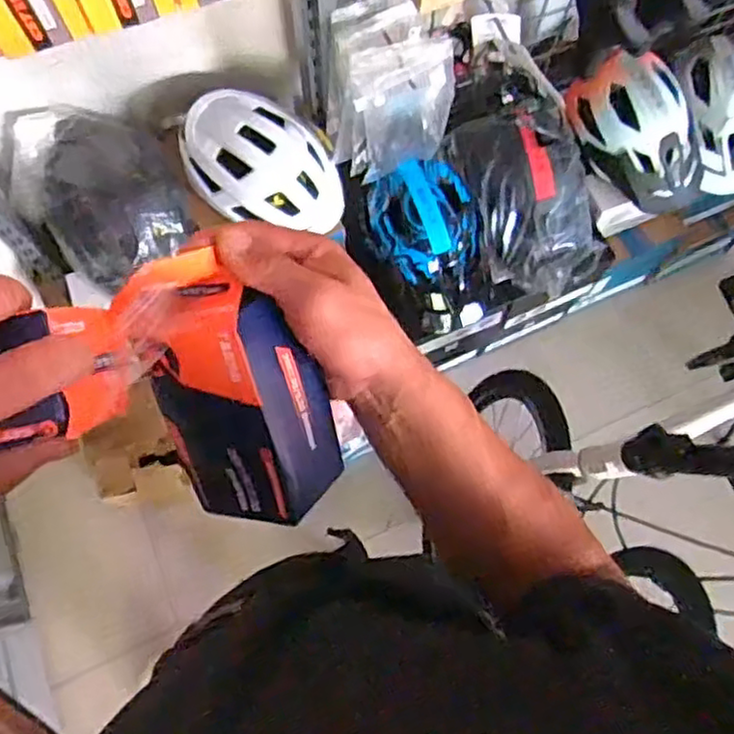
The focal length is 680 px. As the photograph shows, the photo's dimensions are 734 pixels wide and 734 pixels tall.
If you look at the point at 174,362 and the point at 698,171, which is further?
the point at 698,171

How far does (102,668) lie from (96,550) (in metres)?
0.220

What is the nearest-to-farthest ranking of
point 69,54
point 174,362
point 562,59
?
point 174,362
point 69,54
point 562,59

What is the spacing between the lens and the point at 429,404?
42.3cm

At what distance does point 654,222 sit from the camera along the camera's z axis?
50.58 inches

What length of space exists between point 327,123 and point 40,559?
104.4 centimetres

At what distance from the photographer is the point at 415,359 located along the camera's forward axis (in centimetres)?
41.1

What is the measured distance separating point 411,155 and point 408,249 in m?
0.162

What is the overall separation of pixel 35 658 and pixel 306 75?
1153 millimetres

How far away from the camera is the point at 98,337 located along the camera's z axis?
13.44 inches

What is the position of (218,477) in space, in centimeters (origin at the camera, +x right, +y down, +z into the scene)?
(-8.9, 6.5, 41.8)

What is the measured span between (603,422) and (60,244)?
1.256m

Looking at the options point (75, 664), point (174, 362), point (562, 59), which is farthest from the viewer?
point (75, 664)

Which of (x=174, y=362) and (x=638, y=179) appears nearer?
(x=174, y=362)

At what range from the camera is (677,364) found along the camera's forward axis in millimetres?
1507

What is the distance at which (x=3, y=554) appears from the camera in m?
1.420

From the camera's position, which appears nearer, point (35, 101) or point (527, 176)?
point (35, 101)

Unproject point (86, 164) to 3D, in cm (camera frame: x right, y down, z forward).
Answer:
(-43.8, -31.8, 104.0)

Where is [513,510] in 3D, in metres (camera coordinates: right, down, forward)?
(0.095, 0.091, 0.448)

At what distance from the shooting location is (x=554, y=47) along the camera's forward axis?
44.99 inches

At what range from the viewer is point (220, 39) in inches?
42.82

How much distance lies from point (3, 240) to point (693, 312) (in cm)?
136.9

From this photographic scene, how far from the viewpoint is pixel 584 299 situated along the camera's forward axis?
1.544 metres
